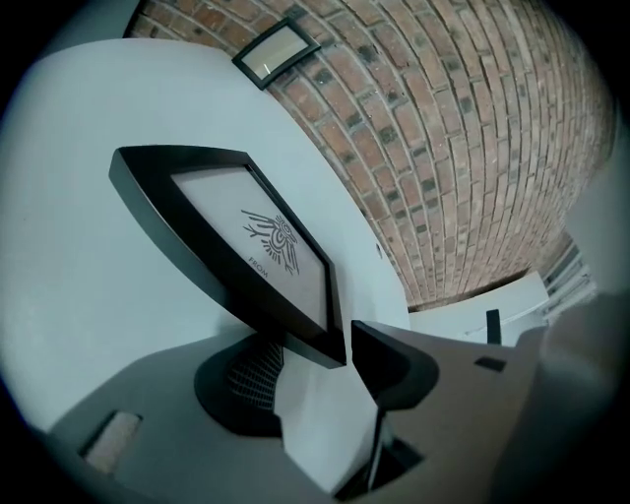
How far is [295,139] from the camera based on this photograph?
0.253m

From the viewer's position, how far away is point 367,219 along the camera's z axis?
509 mm

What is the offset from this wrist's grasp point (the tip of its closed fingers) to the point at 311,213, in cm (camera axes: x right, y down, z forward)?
(-1.6, -10.6, 9.5)

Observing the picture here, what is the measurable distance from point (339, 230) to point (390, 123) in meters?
0.302

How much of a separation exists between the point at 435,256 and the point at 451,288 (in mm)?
551

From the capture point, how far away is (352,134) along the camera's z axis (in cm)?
30.8

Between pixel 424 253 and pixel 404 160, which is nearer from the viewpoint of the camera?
pixel 404 160

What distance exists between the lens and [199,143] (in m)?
0.091

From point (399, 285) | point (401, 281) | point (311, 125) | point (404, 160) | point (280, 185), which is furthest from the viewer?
point (401, 281)

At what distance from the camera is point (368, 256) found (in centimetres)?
36.9

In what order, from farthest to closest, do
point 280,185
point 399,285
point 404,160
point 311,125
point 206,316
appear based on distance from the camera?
point 399,285
point 404,160
point 311,125
point 280,185
point 206,316

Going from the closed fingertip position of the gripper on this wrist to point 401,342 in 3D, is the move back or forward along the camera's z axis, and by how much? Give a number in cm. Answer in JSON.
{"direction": "back", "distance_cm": 5.8}

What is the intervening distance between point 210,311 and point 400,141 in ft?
1.556

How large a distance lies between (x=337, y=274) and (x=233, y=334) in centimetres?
15.2

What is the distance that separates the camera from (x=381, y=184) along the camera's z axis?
0.403m

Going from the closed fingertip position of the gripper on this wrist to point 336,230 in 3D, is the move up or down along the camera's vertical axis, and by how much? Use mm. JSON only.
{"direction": "up", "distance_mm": 88}

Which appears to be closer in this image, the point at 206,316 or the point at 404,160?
the point at 206,316

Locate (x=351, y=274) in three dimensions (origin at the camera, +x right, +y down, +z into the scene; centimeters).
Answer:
(5.9, 4.0, 24.9)

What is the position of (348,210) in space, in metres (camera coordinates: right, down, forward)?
(0.080, -0.102, 0.362)

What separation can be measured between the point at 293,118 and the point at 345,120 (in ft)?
0.403

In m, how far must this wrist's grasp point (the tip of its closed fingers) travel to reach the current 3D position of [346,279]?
0.124

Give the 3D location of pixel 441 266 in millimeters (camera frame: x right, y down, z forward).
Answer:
(683, 85, 678)

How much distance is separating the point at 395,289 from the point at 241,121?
2.220 ft

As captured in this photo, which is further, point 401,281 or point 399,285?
point 401,281

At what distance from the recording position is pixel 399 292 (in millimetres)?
627

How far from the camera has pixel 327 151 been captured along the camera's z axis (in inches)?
13.74

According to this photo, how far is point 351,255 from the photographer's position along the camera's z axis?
275mm
